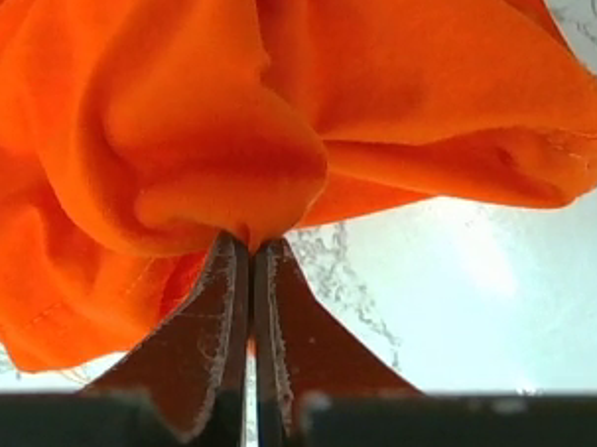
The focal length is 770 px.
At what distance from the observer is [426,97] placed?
189mm

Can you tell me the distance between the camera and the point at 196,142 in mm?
170

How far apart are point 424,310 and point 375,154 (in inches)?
2.37

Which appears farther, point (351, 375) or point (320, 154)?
point (320, 154)

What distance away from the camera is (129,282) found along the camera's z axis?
0.196 meters

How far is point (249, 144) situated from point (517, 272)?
0.351ft

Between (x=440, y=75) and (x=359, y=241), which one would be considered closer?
(x=440, y=75)

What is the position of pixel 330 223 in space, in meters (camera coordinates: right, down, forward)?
(0.009, 0.000, 0.235)

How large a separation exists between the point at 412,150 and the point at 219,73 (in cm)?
6.0

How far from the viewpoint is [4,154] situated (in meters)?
0.208

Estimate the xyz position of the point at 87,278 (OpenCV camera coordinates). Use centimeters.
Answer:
(-5.6, 1.4, 20.5)

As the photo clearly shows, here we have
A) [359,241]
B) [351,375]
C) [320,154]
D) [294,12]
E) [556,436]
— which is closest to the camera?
[556,436]

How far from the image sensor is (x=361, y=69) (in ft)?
0.635

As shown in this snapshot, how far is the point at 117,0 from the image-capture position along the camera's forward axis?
183mm

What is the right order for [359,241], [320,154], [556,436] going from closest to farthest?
[556,436], [320,154], [359,241]

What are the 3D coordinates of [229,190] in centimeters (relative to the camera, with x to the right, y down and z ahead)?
(-1.5, -0.7, 16.4)

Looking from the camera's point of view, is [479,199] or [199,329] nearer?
[199,329]

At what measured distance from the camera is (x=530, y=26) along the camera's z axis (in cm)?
18.8

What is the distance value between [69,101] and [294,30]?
2.33 inches

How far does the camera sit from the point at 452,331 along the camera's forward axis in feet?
0.790

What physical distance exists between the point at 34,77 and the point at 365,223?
0.343ft

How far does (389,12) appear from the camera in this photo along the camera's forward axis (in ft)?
0.627

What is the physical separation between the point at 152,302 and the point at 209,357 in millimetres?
110
